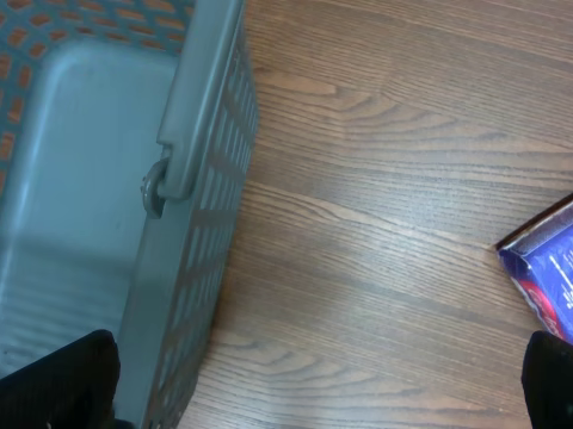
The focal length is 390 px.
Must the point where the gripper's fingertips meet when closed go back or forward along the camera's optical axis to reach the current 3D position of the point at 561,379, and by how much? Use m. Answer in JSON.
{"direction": "back", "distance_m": 0.027}

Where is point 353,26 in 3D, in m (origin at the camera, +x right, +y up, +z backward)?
(0.073, 0.204, -0.415)

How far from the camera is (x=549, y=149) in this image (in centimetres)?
38.8

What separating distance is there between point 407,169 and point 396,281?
0.390ft

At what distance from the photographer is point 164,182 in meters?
0.144

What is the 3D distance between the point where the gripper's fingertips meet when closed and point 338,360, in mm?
334

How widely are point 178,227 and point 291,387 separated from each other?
1.044 feet

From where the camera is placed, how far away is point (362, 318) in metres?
0.402

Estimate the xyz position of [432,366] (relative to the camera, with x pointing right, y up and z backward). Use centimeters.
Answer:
(15.3, -15.9, -39.3)

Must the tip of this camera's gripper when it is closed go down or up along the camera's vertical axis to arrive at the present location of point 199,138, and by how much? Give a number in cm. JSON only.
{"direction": "up", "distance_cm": 6.2}

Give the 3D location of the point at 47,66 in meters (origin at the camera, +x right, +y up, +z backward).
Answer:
(-0.253, 0.157, -0.427)

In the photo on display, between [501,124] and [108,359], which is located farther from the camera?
[501,124]

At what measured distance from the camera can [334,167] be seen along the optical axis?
0.411m

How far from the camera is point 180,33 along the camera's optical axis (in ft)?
1.169

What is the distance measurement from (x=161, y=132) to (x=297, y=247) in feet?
0.922

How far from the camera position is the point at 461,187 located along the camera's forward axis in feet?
1.300

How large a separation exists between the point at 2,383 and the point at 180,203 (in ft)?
0.282

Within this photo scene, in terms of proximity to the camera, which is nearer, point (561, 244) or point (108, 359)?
point (108, 359)

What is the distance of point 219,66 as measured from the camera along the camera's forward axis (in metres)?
0.145

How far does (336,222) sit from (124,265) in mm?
229

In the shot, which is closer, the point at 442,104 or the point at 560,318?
the point at 560,318

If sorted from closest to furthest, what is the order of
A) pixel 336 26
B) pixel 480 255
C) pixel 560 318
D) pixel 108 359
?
pixel 108 359 → pixel 560 318 → pixel 480 255 → pixel 336 26

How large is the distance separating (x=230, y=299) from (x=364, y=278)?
0.471 feet

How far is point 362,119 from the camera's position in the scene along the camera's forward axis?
410 millimetres

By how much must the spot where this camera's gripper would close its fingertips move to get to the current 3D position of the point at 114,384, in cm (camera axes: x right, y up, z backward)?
(-4.9, -0.8, -0.3)

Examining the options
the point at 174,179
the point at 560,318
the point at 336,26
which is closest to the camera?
the point at 174,179

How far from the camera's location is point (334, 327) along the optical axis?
405 mm
